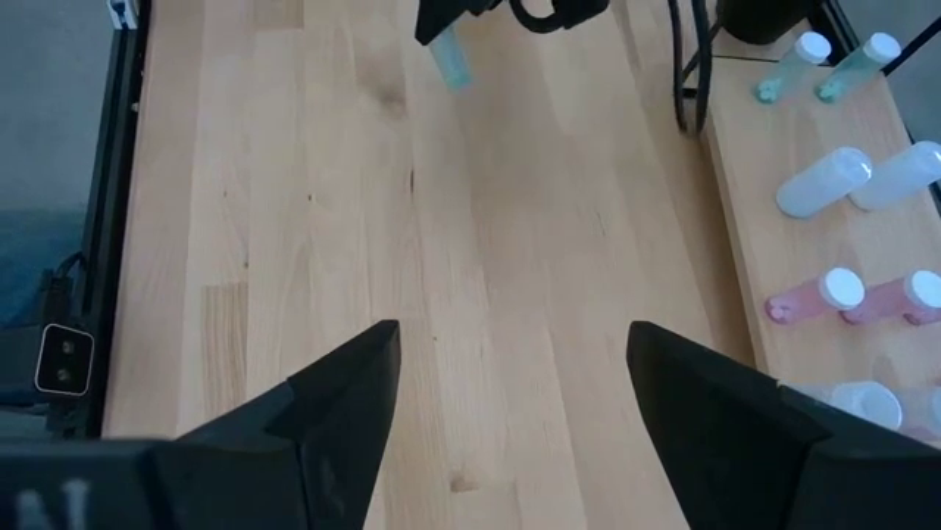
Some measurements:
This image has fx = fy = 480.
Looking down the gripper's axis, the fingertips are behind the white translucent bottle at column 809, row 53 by 32.8 cm.
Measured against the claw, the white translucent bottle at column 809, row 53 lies right.
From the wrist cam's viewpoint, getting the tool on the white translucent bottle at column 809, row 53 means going up.
